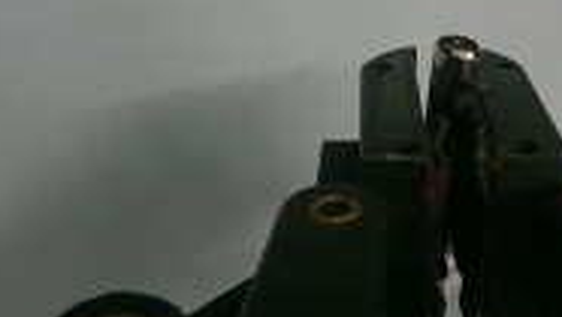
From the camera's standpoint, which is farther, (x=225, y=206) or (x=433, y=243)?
(x=225, y=206)

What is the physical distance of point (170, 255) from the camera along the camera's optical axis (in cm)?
12.1

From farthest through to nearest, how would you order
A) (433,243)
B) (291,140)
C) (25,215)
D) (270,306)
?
(291,140) → (25,215) → (433,243) → (270,306)

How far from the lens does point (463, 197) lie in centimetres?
8.6

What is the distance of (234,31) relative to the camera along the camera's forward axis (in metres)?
0.143

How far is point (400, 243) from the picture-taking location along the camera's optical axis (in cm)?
8.0

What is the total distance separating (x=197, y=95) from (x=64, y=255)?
39 millimetres

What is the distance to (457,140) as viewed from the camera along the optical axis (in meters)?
0.088

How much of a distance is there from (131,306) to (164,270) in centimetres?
5.8

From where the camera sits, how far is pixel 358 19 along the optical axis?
156mm

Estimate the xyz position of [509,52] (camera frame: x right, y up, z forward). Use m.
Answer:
(0.062, 0.028, 0.170)

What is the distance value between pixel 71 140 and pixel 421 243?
0.070 meters

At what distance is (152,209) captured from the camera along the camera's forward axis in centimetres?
12.3

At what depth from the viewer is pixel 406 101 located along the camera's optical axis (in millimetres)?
91

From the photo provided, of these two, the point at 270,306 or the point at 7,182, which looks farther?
the point at 7,182

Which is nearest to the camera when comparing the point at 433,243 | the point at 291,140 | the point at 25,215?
the point at 433,243

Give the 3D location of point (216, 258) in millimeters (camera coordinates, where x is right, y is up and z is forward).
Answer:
(-11, -18, 124)

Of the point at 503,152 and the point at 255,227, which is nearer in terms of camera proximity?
the point at 503,152

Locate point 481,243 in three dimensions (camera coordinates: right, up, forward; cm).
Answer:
(2.5, -1.0, 8.0)

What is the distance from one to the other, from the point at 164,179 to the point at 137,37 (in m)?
0.030

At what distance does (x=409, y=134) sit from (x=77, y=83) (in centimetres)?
7.0

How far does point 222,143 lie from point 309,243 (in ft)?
0.217

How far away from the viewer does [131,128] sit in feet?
0.418
